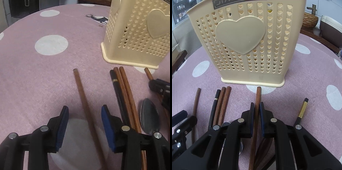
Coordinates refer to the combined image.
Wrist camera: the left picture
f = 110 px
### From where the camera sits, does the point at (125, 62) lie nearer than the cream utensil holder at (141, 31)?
no

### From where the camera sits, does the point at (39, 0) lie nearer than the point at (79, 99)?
no

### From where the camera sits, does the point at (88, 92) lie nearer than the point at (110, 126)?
no

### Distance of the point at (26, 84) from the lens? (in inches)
5.8 inches

